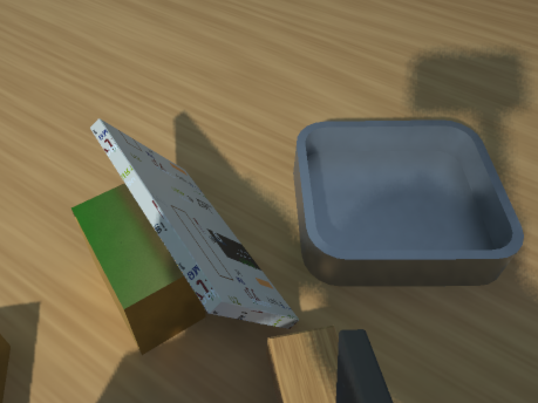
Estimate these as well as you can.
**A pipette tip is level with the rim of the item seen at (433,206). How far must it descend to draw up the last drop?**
0.024 m

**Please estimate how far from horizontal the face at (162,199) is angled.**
57°

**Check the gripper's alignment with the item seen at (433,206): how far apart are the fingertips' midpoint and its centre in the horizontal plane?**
0.197 m

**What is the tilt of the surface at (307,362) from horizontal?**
0°

